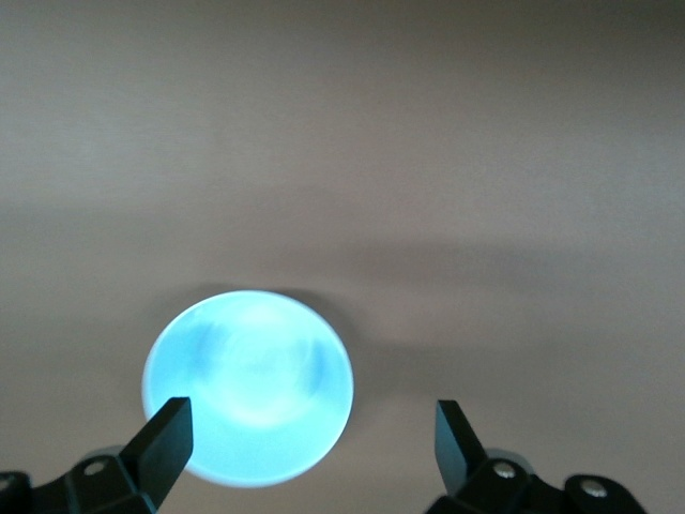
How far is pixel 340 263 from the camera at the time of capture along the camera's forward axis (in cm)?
27.8

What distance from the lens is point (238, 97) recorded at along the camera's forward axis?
26.1 cm

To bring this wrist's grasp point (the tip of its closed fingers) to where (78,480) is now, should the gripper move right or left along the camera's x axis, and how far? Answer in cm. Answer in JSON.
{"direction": "left", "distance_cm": 5.4}

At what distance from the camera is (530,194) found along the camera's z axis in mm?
279

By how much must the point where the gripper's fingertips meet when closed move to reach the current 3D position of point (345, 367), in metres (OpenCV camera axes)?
(0.011, 0.009, 0.098)

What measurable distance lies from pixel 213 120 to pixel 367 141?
0.325ft

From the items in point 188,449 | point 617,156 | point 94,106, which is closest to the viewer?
point 188,449

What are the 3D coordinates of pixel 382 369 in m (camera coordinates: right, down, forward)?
(0.026, 0.078, 0.290)

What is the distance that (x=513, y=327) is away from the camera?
29.1 cm

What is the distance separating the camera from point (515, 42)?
265mm

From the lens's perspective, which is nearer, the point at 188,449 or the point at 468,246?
the point at 188,449

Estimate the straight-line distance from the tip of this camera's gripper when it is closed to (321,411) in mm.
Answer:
115

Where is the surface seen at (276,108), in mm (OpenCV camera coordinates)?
(-44, -95, 263)

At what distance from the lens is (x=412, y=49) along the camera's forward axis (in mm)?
263

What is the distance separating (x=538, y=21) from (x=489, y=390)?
250 millimetres

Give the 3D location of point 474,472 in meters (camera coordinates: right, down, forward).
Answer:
(0.034, 0.056, 0.108)

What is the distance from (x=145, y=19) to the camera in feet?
0.83

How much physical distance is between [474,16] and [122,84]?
22.6 centimetres

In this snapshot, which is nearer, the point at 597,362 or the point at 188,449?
the point at 188,449

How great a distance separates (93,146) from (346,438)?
0.26 meters

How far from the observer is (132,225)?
0.27m

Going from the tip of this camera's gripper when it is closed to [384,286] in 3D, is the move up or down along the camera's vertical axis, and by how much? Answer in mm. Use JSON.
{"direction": "up", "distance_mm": 41}

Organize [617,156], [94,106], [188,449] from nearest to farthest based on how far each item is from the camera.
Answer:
[188,449] → [94,106] → [617,156]

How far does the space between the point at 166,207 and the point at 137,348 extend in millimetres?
98

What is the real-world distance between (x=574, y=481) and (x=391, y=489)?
235 mm

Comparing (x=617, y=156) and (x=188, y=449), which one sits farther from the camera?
(x=617, y=156)

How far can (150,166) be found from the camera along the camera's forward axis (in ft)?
0.86
